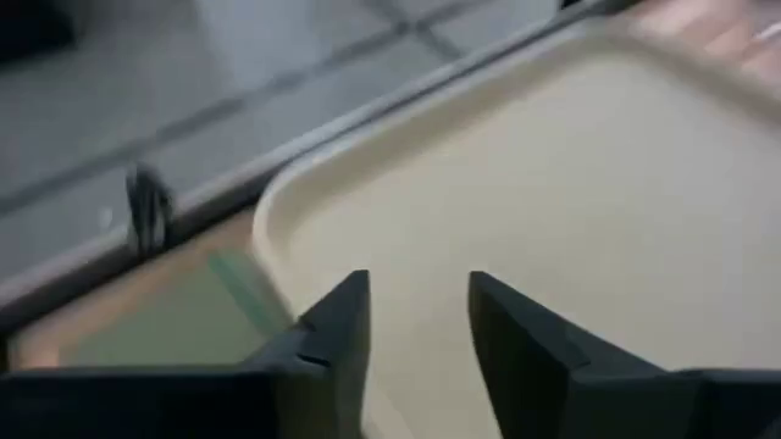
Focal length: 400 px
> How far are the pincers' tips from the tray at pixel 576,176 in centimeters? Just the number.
27.0
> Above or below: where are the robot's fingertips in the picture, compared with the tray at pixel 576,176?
below
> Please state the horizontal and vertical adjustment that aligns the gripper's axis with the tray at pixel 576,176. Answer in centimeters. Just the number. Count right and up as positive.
[14.3, -2.0]
